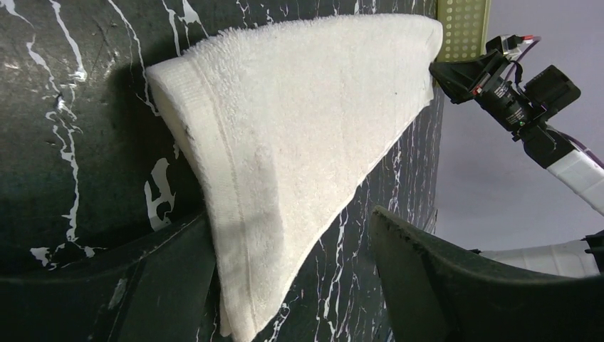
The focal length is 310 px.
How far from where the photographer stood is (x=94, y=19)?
9.5cm

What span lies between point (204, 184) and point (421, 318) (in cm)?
8.9

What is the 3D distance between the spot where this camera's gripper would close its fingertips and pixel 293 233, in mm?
55

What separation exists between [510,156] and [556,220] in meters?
0.212

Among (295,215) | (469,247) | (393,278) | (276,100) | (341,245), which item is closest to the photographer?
(393,278)

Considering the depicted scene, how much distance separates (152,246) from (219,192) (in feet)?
0.129

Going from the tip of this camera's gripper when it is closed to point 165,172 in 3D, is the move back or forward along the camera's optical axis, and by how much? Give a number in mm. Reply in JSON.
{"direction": "back", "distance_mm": 25}

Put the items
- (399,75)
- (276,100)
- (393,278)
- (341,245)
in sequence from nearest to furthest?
(393,278) → (276,100) → (341,245) → (399,75)

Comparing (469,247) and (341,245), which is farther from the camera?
(469,247)

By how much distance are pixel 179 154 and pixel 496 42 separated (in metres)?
0.671

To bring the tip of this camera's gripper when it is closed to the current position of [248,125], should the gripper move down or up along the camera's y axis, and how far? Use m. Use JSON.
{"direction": "up", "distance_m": 0.041}

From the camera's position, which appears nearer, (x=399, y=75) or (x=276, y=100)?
(x=276, y=100)

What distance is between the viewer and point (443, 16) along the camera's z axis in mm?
594

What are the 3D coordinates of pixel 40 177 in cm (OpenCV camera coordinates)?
(-7.5, 0.1, 8.8)

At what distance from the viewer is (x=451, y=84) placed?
566 mm

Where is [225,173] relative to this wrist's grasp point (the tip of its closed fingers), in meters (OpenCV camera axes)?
(-0.028, -0.019, -0.020)

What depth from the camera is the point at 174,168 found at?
127 millimetres

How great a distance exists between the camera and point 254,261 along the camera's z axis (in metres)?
0.156

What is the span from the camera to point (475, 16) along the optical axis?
56.9 centimetres

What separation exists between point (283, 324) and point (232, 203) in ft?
0.441

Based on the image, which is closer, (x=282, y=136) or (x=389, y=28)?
(x=282, y=136)

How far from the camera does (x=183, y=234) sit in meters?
0.113

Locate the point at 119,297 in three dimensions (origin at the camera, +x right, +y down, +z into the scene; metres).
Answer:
(-0.043, 0.030, 0.074)

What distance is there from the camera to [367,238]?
15.08 inches

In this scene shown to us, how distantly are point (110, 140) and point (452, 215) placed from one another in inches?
41.09

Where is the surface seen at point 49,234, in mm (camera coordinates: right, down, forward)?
(-75, 18, 92)

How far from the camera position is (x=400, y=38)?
1.182ft
